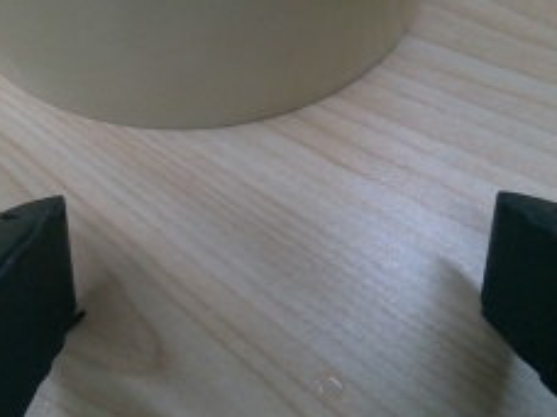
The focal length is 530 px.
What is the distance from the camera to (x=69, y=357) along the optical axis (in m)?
0.10

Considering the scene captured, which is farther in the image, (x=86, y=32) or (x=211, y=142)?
(x=211, y=142)

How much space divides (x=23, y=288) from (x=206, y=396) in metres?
0.04

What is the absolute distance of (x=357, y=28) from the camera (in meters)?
0.11

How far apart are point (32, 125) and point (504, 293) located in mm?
107

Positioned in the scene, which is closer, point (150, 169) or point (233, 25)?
point (233, 25)

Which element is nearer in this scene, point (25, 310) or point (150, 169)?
point (25, 310)

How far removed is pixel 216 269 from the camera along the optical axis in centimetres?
11.1

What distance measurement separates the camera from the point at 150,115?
0.390 ft

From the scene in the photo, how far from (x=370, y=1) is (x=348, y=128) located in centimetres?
3.1

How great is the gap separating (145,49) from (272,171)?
4.0cm

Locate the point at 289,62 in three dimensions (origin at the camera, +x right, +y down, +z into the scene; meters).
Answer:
(0.002, -0.031, 0.111)

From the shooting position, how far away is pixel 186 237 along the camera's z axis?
0.11 m

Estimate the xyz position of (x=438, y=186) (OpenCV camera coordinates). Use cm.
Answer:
(3.6, -0.5, 12.4)

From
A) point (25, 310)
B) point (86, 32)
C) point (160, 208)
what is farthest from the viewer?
point (160, 208)

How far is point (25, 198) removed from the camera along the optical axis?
11.5cm

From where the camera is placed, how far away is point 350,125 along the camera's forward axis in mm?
129

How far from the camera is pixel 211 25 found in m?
0.09

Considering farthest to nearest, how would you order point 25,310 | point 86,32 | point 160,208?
point 160,208 > point 86,32 > point 25,310

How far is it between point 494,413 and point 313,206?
0.05 meters

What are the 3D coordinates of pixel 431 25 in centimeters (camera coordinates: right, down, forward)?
(4.1, -5.0, 14.6)

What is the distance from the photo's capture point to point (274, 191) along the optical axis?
120 mm

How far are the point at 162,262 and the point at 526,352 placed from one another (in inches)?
2.68
